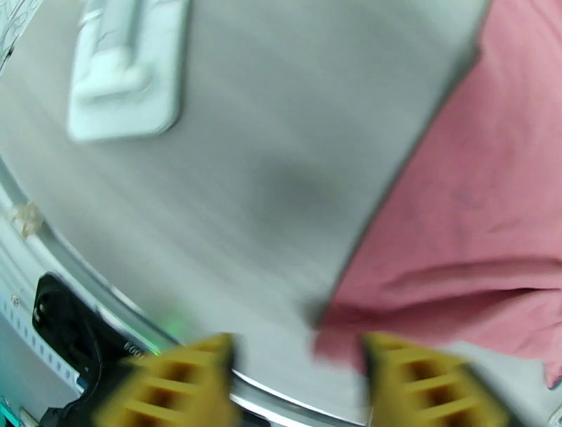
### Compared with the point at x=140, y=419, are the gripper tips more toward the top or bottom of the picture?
Top.

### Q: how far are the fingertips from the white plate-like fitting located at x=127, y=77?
~13.5 centimetres.

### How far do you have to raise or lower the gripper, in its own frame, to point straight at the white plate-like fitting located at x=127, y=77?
Up by 8.7 centimetres.

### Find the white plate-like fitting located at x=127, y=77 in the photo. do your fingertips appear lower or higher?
Lower.

